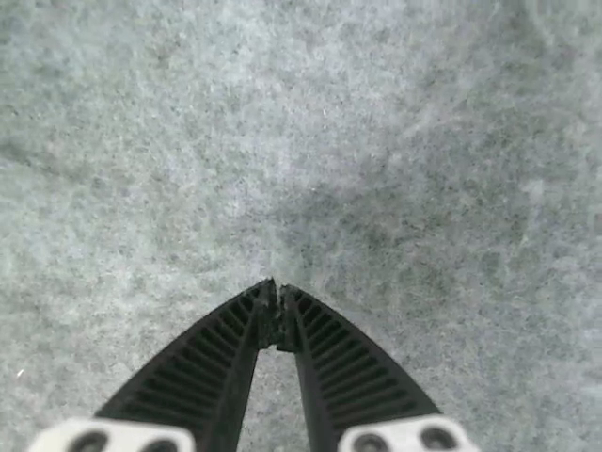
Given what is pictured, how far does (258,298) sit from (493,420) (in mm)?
94

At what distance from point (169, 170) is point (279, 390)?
0.269 ft

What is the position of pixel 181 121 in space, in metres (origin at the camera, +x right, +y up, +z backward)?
(-0.041, 0.033, -0.136)

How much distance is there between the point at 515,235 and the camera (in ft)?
0.458

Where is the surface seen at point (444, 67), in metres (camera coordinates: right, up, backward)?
(0.043, 0.050, -0.134)

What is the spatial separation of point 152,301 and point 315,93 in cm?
8.7

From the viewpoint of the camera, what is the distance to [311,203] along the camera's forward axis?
5.45 inches

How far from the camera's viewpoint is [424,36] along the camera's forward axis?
0.438 feet

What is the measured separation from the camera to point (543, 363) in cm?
14.5

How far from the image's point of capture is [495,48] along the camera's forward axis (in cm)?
13.4

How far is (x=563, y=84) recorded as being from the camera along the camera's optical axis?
0.135m

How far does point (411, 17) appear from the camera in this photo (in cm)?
13.3

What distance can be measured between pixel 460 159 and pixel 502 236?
2.9 centimetres

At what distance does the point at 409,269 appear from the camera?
0.141 metres

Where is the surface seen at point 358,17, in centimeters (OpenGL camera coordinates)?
(1.5, 6.5, -13.3)

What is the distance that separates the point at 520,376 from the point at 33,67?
189mm

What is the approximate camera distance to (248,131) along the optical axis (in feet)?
0.448

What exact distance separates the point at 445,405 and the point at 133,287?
0.370ft
